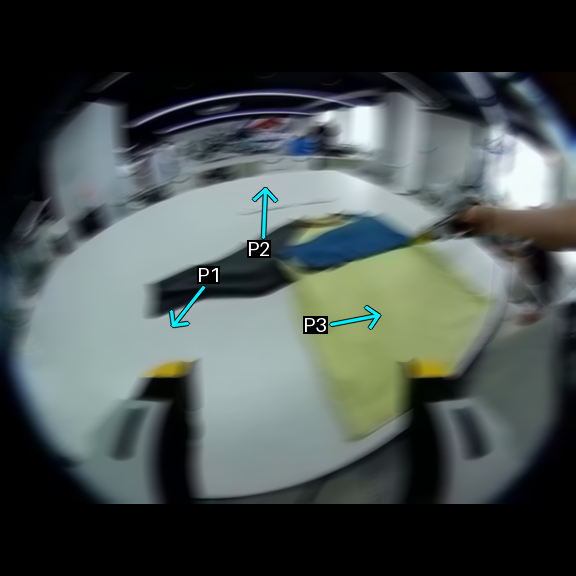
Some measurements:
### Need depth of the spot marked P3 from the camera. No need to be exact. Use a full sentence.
The range from the camera to the spot marked P3 is 24 cm.

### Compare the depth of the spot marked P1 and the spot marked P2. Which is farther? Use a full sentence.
Between the spot marked P1 and the spot marked P2, the more distant from the lens is the spot marked P2.

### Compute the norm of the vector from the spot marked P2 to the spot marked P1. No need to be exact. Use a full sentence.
A string stretched from the spot marked P2 to the spot marked P1 would measure 65 cm.

